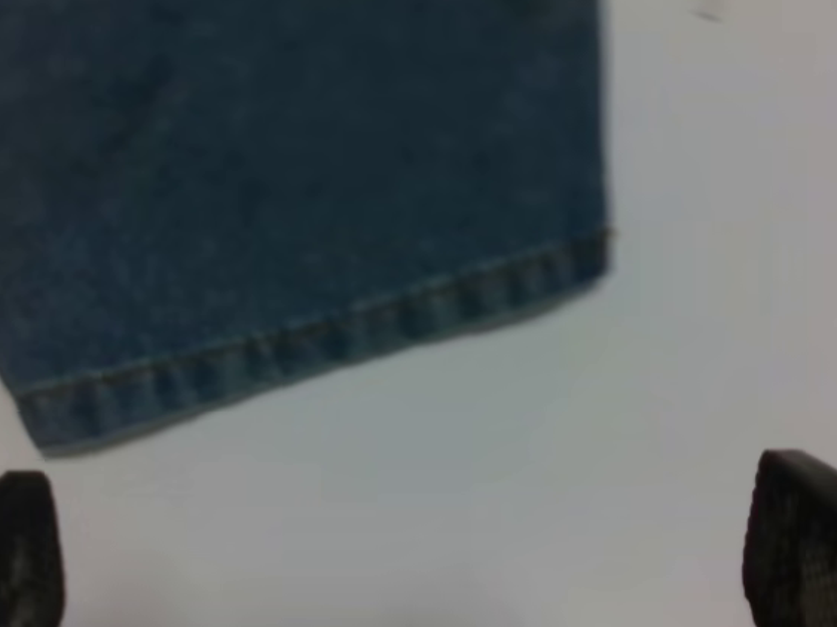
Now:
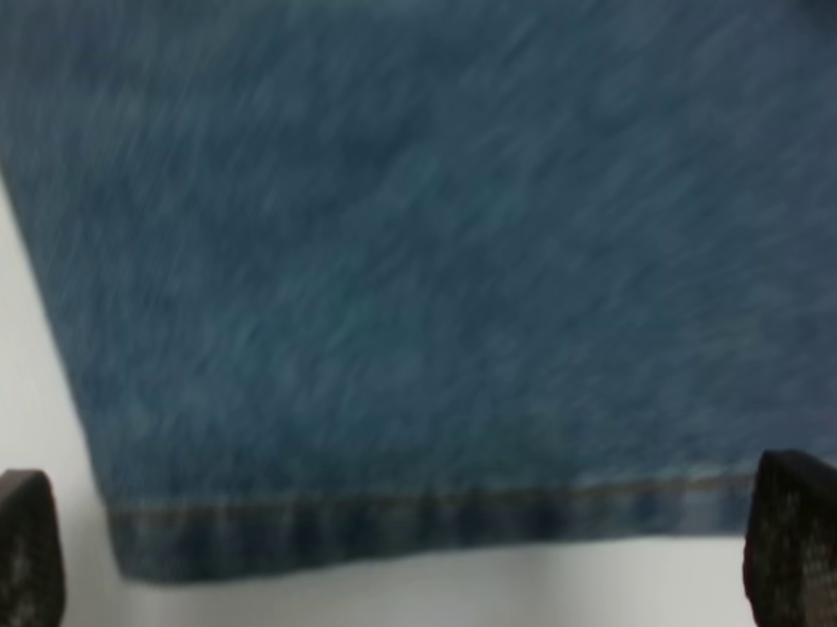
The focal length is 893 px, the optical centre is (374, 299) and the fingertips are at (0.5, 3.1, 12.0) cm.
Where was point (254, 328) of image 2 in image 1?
[89, 240]
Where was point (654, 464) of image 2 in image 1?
[404, 283]
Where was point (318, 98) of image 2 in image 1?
[93, 59]
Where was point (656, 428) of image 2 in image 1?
[396, 256]
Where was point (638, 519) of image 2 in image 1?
[405, 328]
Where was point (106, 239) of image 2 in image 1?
out of view
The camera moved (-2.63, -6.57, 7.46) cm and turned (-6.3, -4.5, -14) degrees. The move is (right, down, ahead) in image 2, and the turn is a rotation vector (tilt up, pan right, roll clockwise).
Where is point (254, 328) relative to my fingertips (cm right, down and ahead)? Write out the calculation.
In image 1: (89, 240)
Lens distortion: small
With the camera's turn undone = (89, 240) rotated by (6.3, 4.5, 14) degrees = (194, 85)
Disparity in y = 85 - 328 = -243 px
Pixels from centre = 85 - 299 = -214 px
Depth = (focal length * move down - pixels from centre * move ahead) / disparity = (893 * (-6.57) - (-214) * 7.46) / (-243) = (-5867.01 - (-1596.44)) / (-243) = -4270.57 / (-243) = 17.6 cm
Right of the camera = (x - centre x) * depth / focal length = (254 - 374) * 17.6 / 893 = -2.4 cm
Down from the camera = (y - centre y) * depth / focal length = (328 - 299) * 17.6 / 893 = 0.6 cm
Offset = (right, down, depth) - fingertips = (-2.4, 0.6, 17.6) - (0.5, 3.1, 12.0) = (-2.9, -2.5, 5.6) cm
Between the fingers? no
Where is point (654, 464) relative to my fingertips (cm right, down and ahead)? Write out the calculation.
In image 1: (404, 283)
Lens distortion: small
With the camera's turn undone = (404, 283) rotated by (6.3, 4.5, 14) degrees = (489, 201)
Disparity in y = 201 - 464 = -263 px
Pixels from centre = 201 - 299 = -98 px
Depth = (focal length * move down - pixels from centre * move ahead) / disparity = (893 * (-6.57) - (-98) * 7.46) / (-263) = (-5867.01 - (-731.08)) / (-263) = -5135.93 / (-263) = 19.5 cm
Right of the camera = (x - centre x) * depth / focal length = (654 - 374) * 19.5 / 893 = 6.1 cm
Down from the camera = (y - centre y) * depth / focal length = (464 - 299) * 19.5 / 893 = 3.6 cm
Offset = (right, down, depth) - fingertips = (6.1, 3.6, 19.5) - (0.5, 3.1, 12.0) = (5.6, 0.5, 7.5) cm
Between the fingers? no
